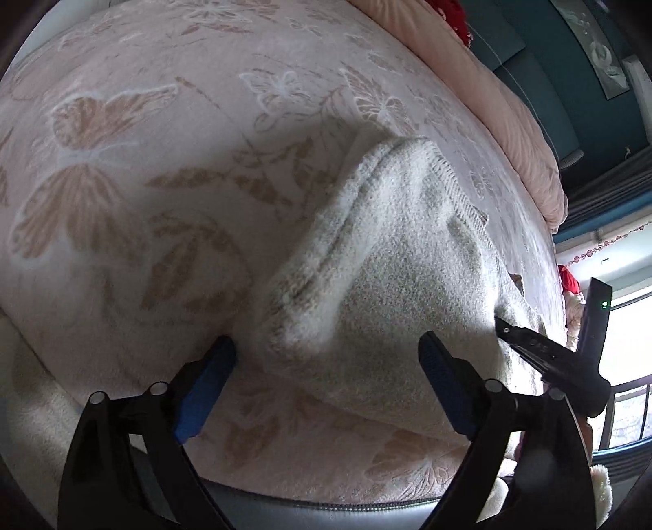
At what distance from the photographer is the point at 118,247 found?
82mm

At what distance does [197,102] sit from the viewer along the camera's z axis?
0.389 feet

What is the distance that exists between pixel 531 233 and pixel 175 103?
0.937 metres

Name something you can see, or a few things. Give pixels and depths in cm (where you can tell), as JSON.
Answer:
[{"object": "bed", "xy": [171, 171], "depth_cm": 10.3}, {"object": "teal wall", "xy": [571, 82]}, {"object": "pink quilt", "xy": [501, 106], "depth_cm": 66.9}]

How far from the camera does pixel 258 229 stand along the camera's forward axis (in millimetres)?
121

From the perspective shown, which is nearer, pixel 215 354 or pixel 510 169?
pixel 215 354

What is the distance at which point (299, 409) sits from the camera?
4.25 inches

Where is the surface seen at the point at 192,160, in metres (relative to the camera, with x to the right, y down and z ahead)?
(-0.070, -0.055, 0.110)

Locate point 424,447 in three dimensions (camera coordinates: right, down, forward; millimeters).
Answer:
(75, 138, 142)

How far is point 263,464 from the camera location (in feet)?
0.292

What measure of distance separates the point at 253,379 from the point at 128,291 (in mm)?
68

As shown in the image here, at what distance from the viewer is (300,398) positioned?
110 millimetres

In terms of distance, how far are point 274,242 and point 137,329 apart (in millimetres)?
79

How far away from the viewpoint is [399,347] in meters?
0.140

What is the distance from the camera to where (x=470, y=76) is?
1.925 feet

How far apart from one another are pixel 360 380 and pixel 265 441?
2.38 inches

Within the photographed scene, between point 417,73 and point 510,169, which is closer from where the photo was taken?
point 417,73

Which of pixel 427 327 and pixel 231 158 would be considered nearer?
pixel 231 158
